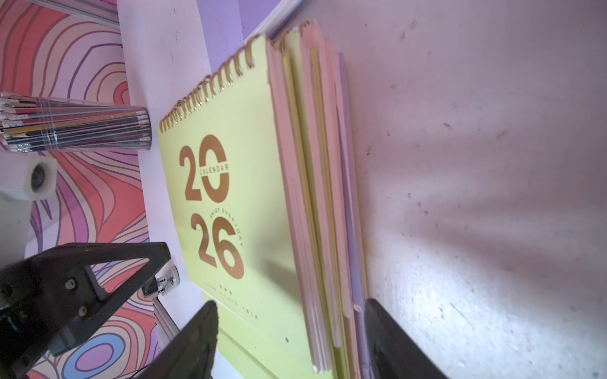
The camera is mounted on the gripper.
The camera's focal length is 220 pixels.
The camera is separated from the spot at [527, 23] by 0.086 metres.
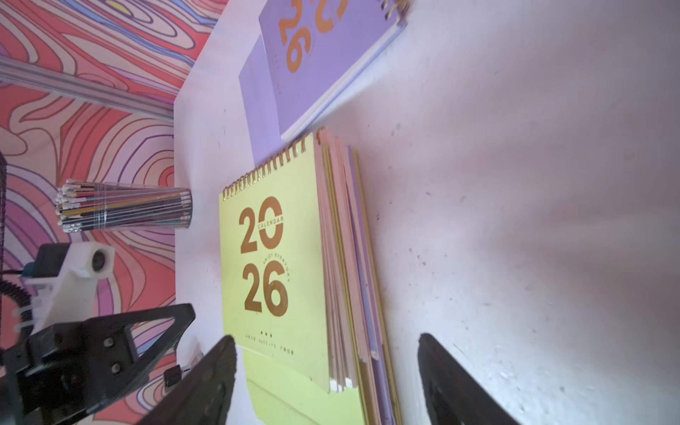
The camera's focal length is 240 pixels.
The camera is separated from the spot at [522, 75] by 0.119 metres.
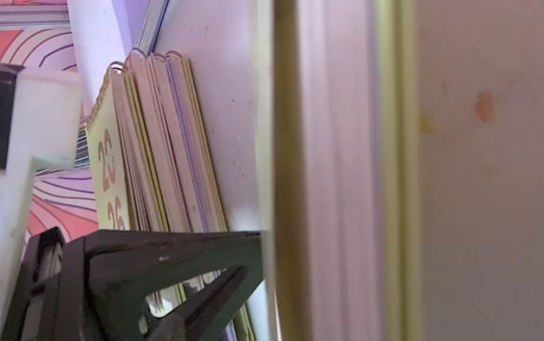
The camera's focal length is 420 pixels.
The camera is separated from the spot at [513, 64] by 0.102 metres.
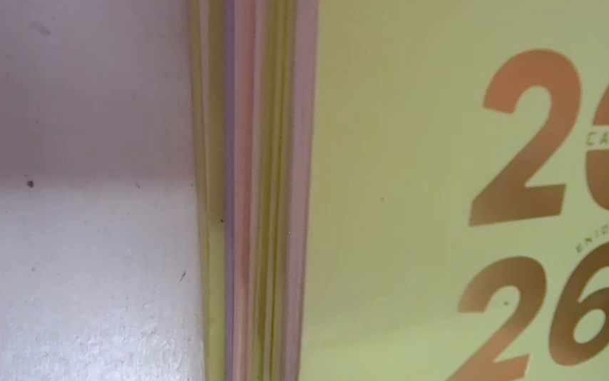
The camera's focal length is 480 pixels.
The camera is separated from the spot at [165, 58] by 0.138 metres.
